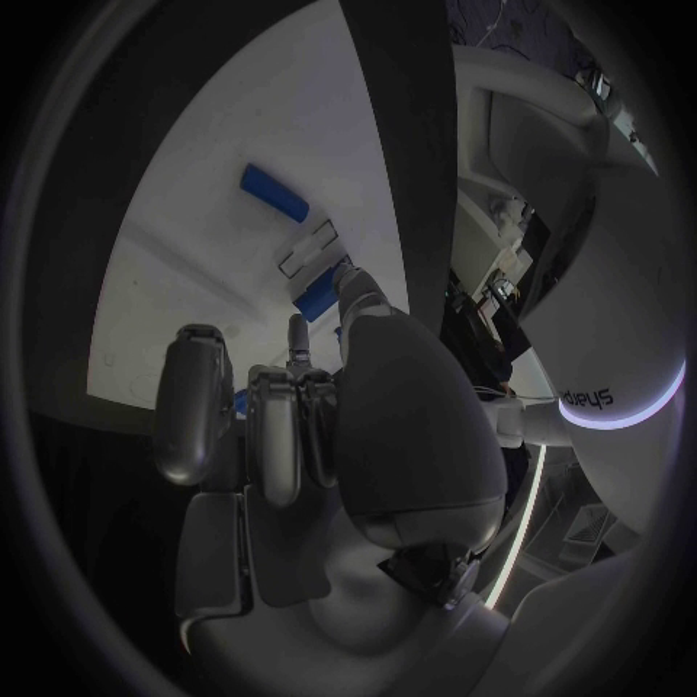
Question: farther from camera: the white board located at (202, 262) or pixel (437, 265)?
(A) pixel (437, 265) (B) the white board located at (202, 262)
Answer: (A)

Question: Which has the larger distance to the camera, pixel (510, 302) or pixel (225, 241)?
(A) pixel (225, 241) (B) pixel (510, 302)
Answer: (B)

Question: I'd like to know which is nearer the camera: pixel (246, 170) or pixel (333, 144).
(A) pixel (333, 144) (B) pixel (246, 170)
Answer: (B)

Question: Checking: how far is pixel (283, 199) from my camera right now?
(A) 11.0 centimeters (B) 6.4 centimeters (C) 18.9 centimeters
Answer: (A)

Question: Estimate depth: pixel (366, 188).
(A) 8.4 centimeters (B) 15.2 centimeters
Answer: (B)

